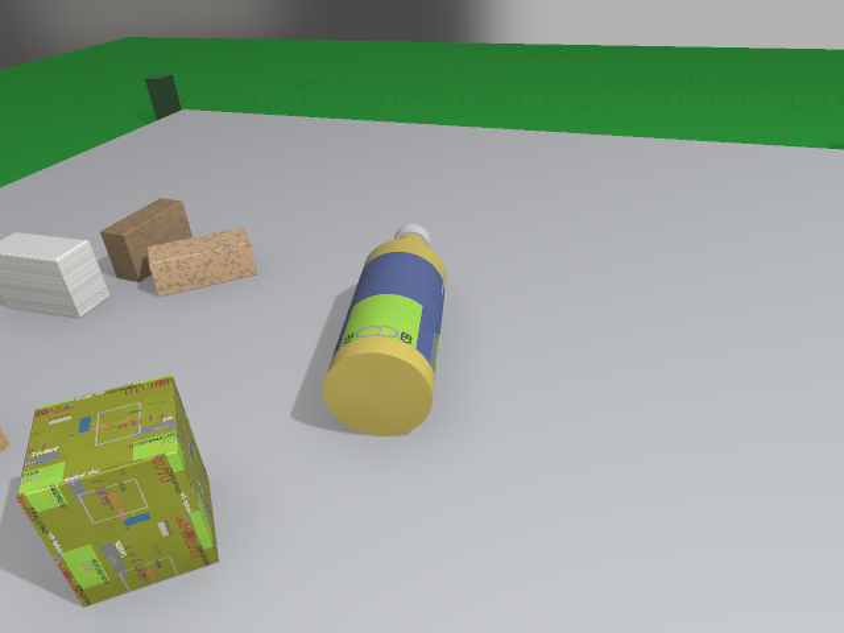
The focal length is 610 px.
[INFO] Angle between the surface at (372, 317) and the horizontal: 11°
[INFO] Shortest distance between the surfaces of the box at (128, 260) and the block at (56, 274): 2.6 cm
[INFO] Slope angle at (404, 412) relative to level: 90°
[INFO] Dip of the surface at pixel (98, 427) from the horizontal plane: 0°
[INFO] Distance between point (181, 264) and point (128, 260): 5.5 cm
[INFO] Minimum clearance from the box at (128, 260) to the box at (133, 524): 25.3 cm
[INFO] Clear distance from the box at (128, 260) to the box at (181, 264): 1.0 cm
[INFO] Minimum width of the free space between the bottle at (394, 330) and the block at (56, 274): 22.0 cm
